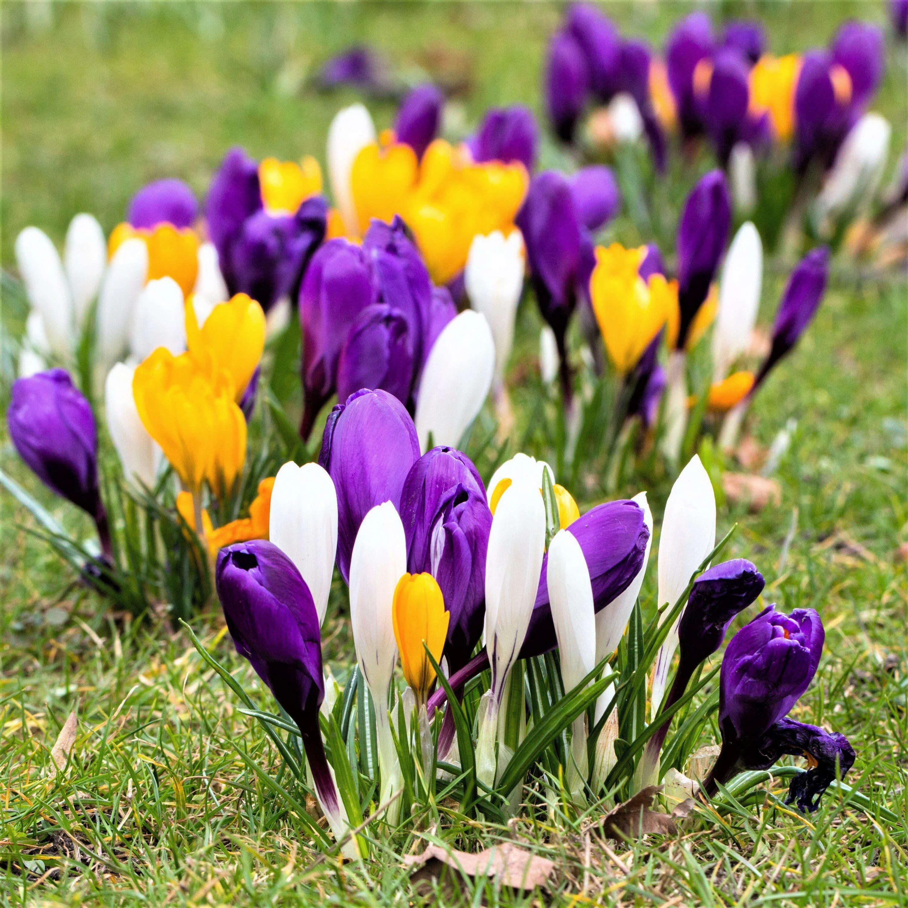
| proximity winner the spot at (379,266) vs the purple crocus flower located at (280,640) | The purple crocus flower located at (280,640). |
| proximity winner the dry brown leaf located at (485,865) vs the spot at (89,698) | The dry brown leaf located at (485,865). |
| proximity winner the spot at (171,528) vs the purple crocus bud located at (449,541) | The purple crocus bud located at (449,541). |
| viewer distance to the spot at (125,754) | 59.8 cm. |
